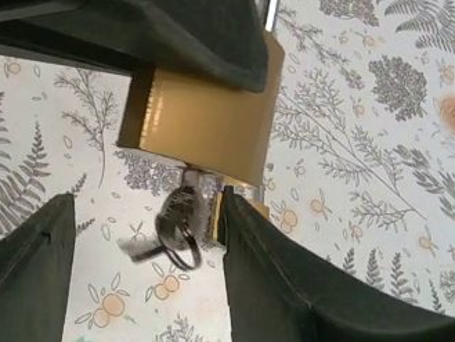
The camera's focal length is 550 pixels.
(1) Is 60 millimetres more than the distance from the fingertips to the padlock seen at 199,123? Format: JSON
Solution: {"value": true}
